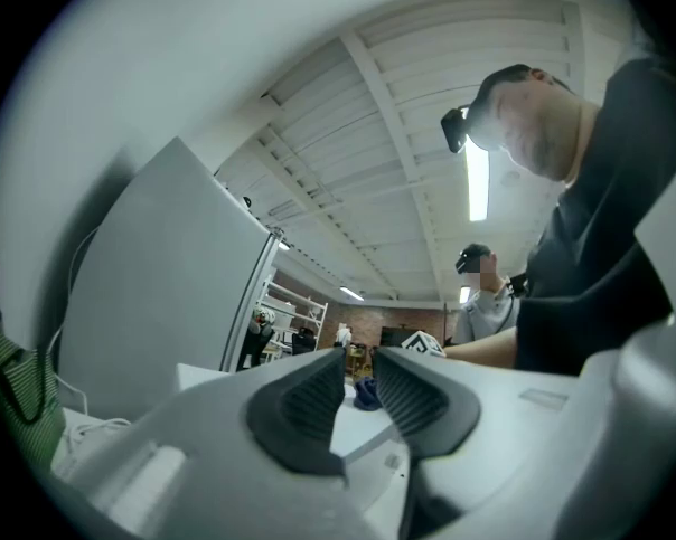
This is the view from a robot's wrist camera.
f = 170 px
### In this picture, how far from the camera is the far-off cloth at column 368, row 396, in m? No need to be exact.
0.3 m

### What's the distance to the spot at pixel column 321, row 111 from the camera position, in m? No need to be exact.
1.2 m

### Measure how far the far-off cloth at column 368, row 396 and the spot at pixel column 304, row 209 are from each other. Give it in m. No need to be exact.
2.4 m

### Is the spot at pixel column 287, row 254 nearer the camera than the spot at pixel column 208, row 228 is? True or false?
false

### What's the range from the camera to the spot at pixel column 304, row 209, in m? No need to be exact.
2.4 m

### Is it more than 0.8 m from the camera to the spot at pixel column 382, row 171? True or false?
true

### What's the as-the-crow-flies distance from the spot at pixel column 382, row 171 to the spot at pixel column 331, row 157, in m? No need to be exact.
0.6 m

